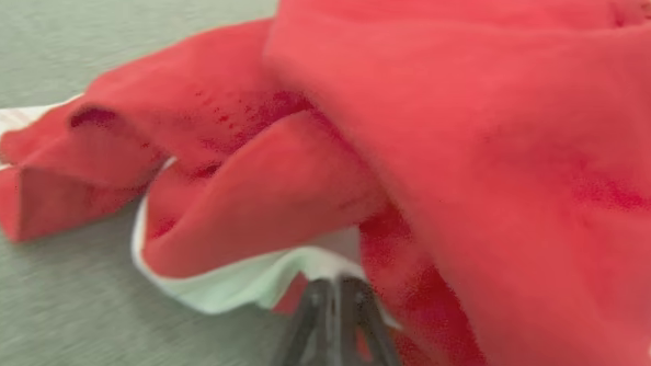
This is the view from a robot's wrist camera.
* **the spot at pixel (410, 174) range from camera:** 81 mm
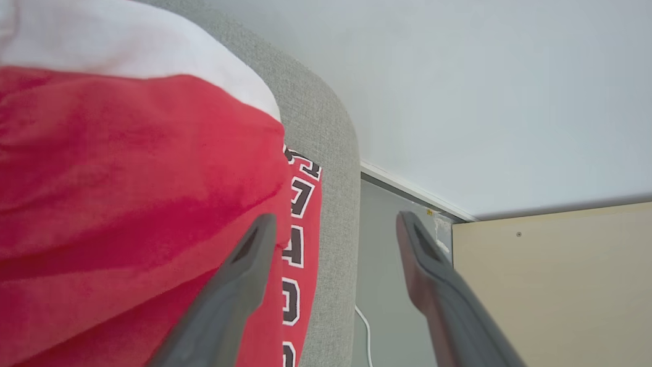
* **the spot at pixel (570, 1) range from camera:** 288 mm
